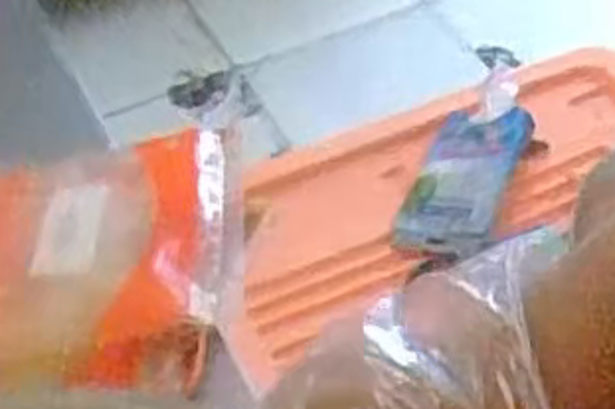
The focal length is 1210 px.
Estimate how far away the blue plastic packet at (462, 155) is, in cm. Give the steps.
Opposite edges: (517, 63), (426, 259)
Physical size ≈ 25.1 cm
Size in the image = √((517 − 426)² + (259 − 63)²) = 216 px
Depth = focal length × physical size ÷ size in the image = 1210 × 25.1 ÷ 216 = 140.6 cm
